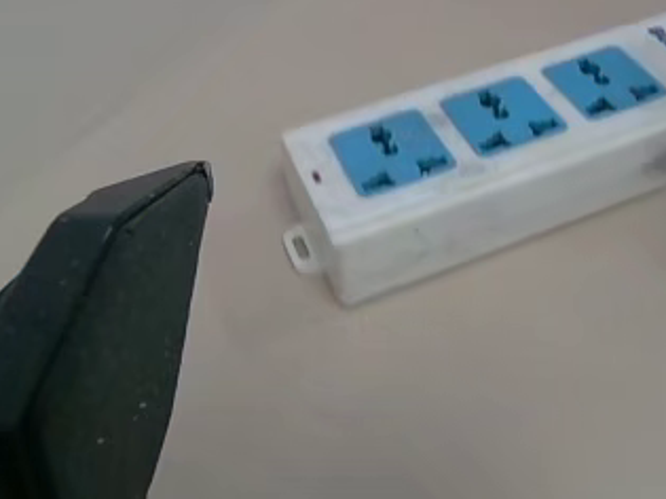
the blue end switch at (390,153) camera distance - 27.3 centimetres
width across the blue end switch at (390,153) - 3.2 centimetres
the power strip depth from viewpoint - 26.0 centimetres
